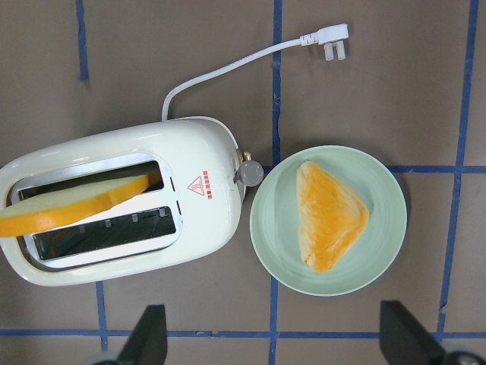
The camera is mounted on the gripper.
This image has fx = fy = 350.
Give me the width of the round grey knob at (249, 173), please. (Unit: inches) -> It measures about 0.9 inches.
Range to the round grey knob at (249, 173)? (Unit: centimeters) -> The depth is 31.8 centimeters.
